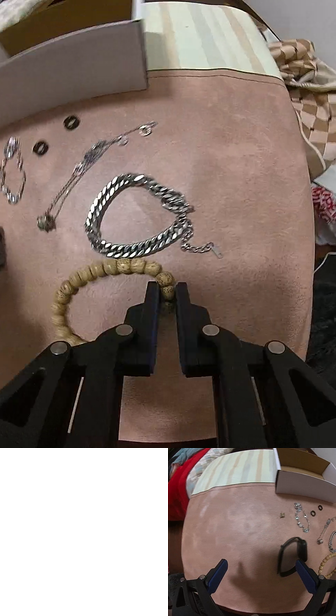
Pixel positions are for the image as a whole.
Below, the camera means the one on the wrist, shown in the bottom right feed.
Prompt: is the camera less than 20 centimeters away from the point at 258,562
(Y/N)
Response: Y

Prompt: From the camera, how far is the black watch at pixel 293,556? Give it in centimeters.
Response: Roughly 14.1 centimeters

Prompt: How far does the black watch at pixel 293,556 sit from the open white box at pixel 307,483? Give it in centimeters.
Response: Roughly 14.5 centimeters

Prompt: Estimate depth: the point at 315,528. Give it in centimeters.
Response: Roughly 14.0 centimeters

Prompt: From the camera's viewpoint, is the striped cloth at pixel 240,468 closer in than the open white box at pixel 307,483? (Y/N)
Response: N

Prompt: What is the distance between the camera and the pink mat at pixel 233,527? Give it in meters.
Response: Roughly 0.169 meters

